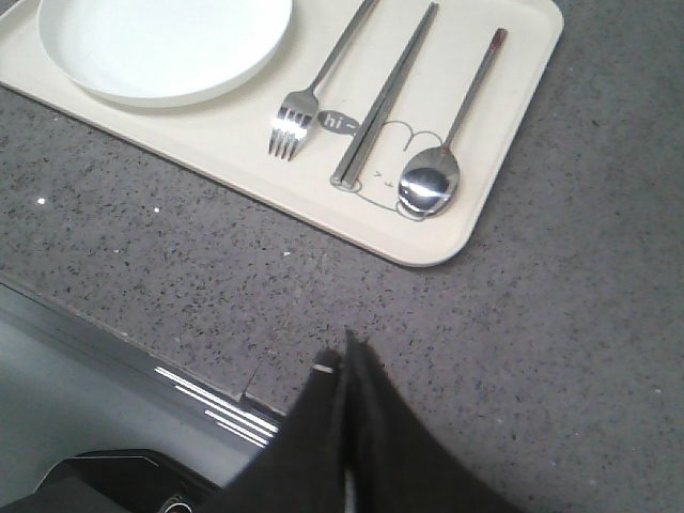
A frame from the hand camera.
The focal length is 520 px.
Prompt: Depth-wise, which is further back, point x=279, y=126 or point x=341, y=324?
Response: Of point x=279, y=126 and point x=341, y=324, the more distant from the viewpoint is point x=279, y=126.

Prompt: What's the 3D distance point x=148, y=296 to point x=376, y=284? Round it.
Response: Point x=148, y=296 and point x=376, y=284 sit about 0.13 meters from each other.

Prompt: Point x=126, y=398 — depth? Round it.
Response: Point x=126, y=398 has a depth from the camera of 0.98 meters.

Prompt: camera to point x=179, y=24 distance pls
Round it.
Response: The z-distance from the camera to point x=179, y=24 is 0.40 meters.

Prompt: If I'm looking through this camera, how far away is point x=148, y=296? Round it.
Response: The distance from the camera to point x=148, y=296 is 0.31 meters.

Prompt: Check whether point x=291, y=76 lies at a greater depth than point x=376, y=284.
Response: yes

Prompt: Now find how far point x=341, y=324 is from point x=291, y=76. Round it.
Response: From point x=291, y=76 to point x=341, y=324 it is 0.19 meters.

